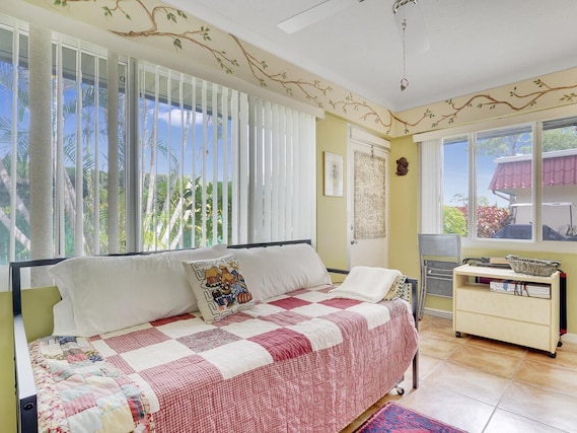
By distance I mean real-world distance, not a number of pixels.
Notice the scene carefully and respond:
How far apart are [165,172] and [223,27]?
1159mm

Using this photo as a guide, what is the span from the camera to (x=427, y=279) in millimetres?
3762

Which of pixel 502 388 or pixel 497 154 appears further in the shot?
pixel 497 154

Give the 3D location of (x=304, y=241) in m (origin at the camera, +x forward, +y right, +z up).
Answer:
(2.88, 0.15, -0.23)

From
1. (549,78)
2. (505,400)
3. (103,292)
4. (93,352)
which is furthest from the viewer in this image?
(549,78)

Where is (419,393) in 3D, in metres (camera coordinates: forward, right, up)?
(2.10, 0.89, -1.21)

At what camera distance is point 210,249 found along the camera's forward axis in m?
2.10

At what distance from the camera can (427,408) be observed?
1935mm

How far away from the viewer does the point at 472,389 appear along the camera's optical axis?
2.12 m

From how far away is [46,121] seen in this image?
1632 mm

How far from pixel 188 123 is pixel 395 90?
2576 mm

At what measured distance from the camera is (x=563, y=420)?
176 cm

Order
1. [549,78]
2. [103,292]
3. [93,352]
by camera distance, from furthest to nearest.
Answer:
[549,78] > [103,292] > [93,352]

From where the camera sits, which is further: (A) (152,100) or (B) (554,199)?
(B) (554,199)

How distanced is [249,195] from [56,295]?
1.37 m

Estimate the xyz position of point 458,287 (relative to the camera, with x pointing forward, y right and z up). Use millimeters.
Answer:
(3145, 1751, -728)

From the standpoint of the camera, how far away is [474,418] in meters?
1.82

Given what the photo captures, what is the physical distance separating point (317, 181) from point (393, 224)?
1604mm

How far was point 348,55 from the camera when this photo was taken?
2.81m

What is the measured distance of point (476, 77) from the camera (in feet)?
10.5

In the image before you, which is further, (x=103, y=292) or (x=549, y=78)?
(x=549, y=78)

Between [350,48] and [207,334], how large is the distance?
8.21ft

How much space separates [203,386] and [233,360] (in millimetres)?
159
